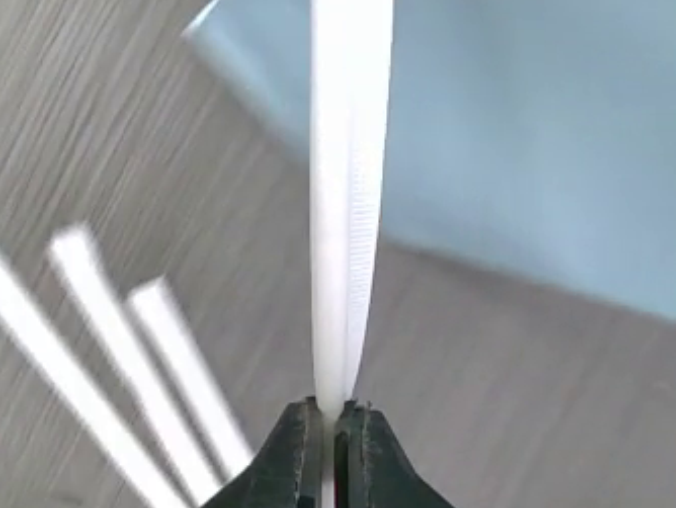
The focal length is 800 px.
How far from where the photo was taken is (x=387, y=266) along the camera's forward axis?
34.6cm

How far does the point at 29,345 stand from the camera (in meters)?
0.294

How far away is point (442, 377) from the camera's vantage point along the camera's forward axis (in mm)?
364

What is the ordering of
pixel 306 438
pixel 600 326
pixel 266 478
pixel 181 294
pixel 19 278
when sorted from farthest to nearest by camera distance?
pixel 600 326
pixel 181 294
pixel 19 278
pixel 306 438
pixel 266 478

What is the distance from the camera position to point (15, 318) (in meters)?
0.291

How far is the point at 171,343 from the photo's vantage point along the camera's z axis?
0.315 m

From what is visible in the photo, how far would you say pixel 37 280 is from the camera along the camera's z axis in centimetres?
29.3

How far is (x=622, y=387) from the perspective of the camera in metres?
0.406

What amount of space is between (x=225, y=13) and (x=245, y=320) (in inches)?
4.67

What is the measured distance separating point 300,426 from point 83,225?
19.3 cm

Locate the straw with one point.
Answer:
(351, 235)

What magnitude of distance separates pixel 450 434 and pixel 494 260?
85 millimetres

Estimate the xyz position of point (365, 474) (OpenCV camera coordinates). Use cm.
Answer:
(0.4, 2.9, 10.3)

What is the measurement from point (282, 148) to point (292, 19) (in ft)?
0.161

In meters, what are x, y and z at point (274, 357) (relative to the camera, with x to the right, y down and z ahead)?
(-0.027, 0.044, 0.333)

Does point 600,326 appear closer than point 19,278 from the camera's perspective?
No

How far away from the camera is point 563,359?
0.389m

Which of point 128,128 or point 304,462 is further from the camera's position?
point 128,128

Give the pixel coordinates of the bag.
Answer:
(674,94)
